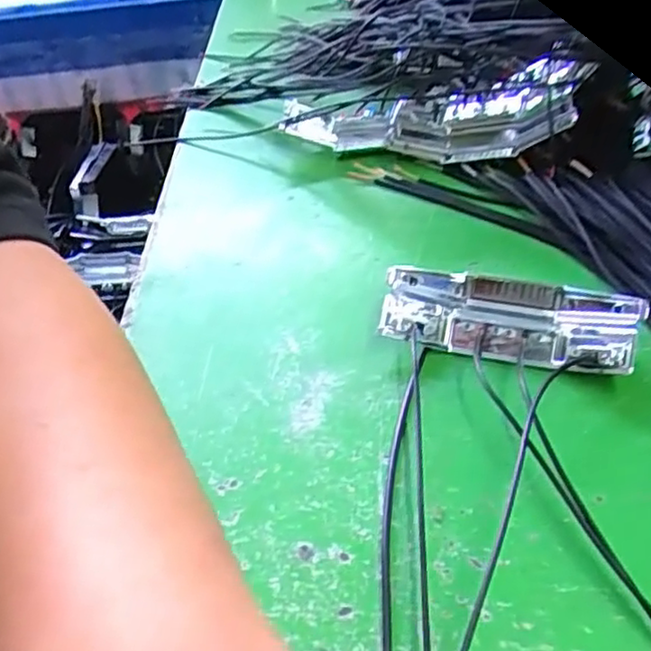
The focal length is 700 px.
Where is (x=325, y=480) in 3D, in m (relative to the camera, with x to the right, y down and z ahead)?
(0.000, 0.055, 0.247)

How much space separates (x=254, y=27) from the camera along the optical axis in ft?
1.841

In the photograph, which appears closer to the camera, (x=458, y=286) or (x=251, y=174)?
(x=458, y=286)

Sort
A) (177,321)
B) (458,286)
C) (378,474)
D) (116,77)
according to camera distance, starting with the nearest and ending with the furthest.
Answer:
(378,474), (458,286), (177,321), (116,77)

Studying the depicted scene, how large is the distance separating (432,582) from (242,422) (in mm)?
96

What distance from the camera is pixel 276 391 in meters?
0.281

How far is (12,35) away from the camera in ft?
2.723

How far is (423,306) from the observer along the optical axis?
0.287 meters

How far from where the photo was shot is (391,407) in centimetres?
26.8

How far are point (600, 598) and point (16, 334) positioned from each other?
0.182 m

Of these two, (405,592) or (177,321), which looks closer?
(405,592)

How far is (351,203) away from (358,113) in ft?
0.212

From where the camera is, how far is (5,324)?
0.185 meters

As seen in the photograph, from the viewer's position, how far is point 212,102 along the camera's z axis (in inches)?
18.57

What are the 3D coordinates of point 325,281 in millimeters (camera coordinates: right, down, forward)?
(0, -21, 331)

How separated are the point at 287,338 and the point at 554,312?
0.368ft

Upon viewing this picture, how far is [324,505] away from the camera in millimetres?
240

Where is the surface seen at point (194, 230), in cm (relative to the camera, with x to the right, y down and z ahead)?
(-7.1, -5.1, 37.7)

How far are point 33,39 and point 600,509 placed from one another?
0.815 meters

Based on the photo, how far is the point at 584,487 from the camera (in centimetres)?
23.2

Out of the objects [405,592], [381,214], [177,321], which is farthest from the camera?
[381,214]

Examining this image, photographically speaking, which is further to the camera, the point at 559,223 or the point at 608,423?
the point at 559,223

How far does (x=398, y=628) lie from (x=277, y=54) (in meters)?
0.413
